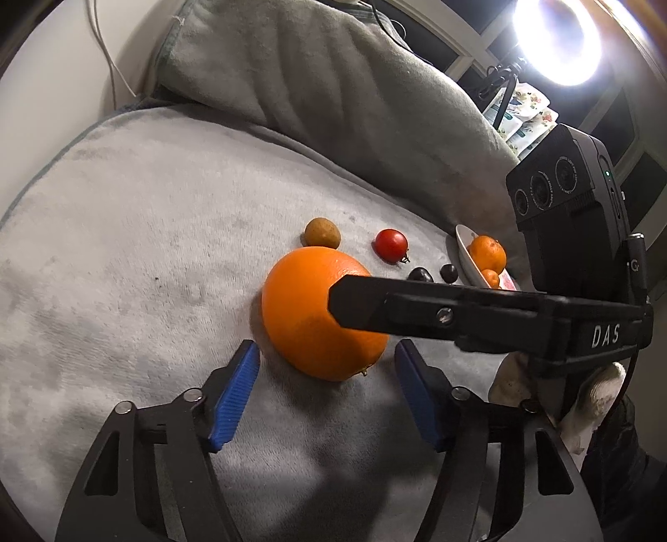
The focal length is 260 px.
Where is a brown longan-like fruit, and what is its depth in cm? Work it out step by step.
Pixel: (322, 234)
Opposite edges: (304, 231), (340, 234)
Apparent size = sqrt((340 - 304)^2 + (234 - 231)^2) = 36 px
True size ≈ 2.9 cm
Distance = focal length * true size / apparent size = 260 * 2.9 / 36 = 20.9 cm
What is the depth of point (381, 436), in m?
0.132
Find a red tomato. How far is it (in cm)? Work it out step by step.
Pixel: (391, 245)
Opposite edges: (388, 228), (392, 264)
Apparent size = sqrt((392 - 388)^2 + (264 - 228)^2) = 36 px
True size ≈ 3.6 cm
Distance = focal length * true size / apparent size = 260 * 3.6 / 36 = 26.0 cm
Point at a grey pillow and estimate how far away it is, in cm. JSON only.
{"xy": [333, 84], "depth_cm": 23.0}
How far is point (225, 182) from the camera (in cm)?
19.5
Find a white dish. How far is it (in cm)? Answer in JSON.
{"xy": [465, 254], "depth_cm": 32.2}
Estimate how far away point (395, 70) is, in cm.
21.3
